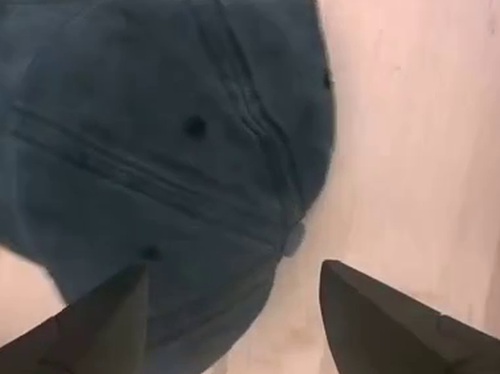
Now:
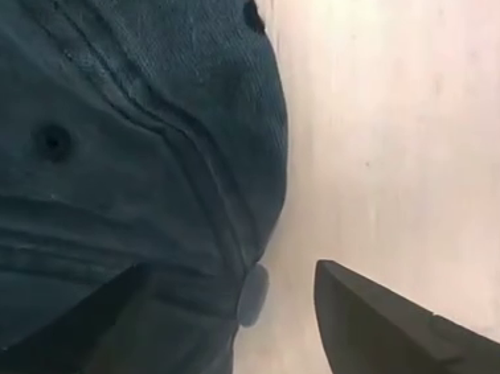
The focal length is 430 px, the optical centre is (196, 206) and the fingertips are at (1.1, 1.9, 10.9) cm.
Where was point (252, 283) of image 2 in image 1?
[296, 231]
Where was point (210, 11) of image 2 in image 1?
[305, 75]
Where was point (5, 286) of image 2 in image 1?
[152, 204]
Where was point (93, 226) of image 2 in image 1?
[205, 183]
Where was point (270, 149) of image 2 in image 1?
[321, 159]
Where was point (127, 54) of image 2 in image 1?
[256, 89]
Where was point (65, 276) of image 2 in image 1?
[179, 208]
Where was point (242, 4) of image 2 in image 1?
[323, 74]
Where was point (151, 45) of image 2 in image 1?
[269, 86]
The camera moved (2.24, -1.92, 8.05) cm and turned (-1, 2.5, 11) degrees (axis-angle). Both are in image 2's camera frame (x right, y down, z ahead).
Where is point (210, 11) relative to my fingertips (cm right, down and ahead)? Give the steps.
Match in image 1: (305, 75)
Lens distortion: small
Without the rotation = (305, 75) rotated by (1, -2.5, -11) degrees = (258, 51)
Shift in x = 258 - 210 = 48 px
Pixels from centre = 258 - 196 = 62 px
Depth = (focal length * move right - pixels from centre * move ahead) / shift = (430 * 2.24 - 62 * 8.05) / 48 = (963.2 - 499.1) / 48 = 464.1 / 48 = 9.7 cm
Right of the camera = (x - centre x) * depth / focal length = (210 - 196) * 9.7 / 430 = 0.3 cm
Down from the camera = (y - centre y) * depth / focal length = (11 - 206) * 9.7 / 430 = -4.4 cm
Offset = (right, down, depth) - fingertips = (0.3, -4.4, 9.7) - (1.1, 1.9, 10.9) = (-0.8, -6.3, -1.2) cm
Between the fingers? no
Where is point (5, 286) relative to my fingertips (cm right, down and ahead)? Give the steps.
Match in image 1: (152, 204)
Lens distortion: small
Without the rotation = (152, 204) rotated by (1, -2.5, -11) degrees = (133, 207)
Shift in x = 133 - 5 = 128 px
Pixels from centre = 133 - 196 = -63 px
Depth = (focal length * move right - pixels from centre * move ahead) / shift = (430 * 2.24 - (-63) * 8.05) / 128 = (963.2 - (-507.15)) / 128 = 1470.35 / 128 = 11.5 cm
Right of the camera = (x - centre x) * depth / focal length = (5 - 196) * 11.5 / 430 = -5.1 cm
Down from the camera = (y - centre y) * depth / focal length = (286 - 206) * 11.5 / 430 = 2.1 cm
Offset = (right, down, depth) - fingertips = (-5.1, 2.1, 11.5) - (1.1, 1.9, 10.9) = (-6.2, 0.2, 0.6) cm
Between the fingers? no
